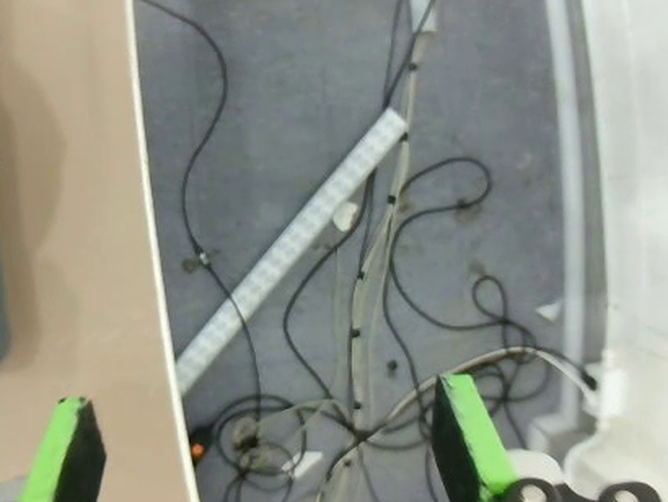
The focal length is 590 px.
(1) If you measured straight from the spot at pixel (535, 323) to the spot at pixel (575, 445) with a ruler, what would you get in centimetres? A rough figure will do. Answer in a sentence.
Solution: Between the spot at pixel (535, 323) and the spot at pixel (575, 445), the distance is 35 centimetres.
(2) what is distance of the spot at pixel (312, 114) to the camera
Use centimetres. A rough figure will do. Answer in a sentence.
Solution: From where the picture was taken, the spot at pixel (312, 114) is about 129 centimetres away.
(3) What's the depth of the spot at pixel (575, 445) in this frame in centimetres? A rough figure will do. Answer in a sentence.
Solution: The photo places the spot at pixel (575, 445) at a depth of 141 centimetres.
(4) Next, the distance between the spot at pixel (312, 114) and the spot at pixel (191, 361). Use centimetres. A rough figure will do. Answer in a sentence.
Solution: Measured in 3D, the distance from the spot at pixel (312, 114) to the spot at pixel (191, 361) is 61 centimetres.
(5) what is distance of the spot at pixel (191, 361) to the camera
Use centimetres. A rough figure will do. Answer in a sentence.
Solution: Relative to the camera, the spot at pixel (191, 361) sits at a depth of 128 centimetres.
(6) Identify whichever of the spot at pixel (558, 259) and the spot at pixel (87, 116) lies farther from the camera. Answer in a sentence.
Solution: Of the two, the spot at pixel (558, 259) and the spot at pixel (87, 116), the farther is the spot at pixel (558, 259).
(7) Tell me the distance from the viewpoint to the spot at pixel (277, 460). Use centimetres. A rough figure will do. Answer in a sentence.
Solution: The spot at pixel (277, 460) is at a depth of 135 centimetres.
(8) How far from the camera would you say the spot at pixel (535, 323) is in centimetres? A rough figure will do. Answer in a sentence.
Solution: From the look of it, the spot at pixel (535, 323) is 145 centimetres from the camera.
